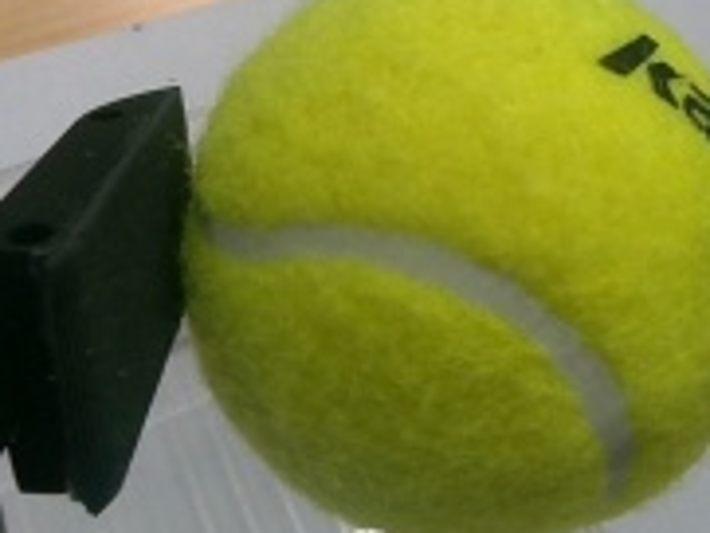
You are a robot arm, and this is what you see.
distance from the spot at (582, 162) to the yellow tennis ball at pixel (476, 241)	1.0 centimetres
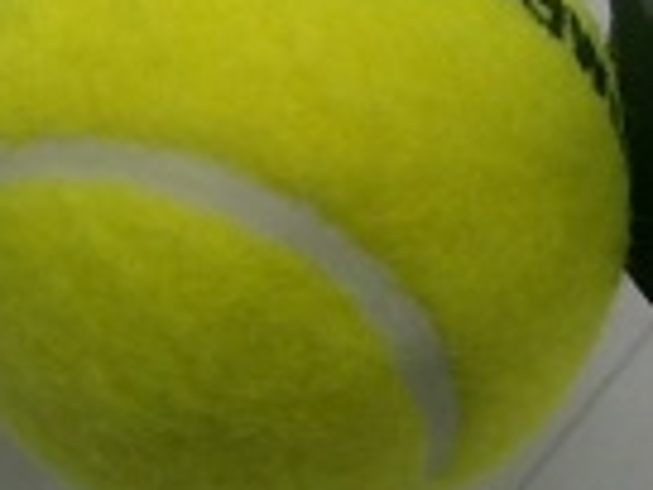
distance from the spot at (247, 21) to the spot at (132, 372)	2.4 centimetres
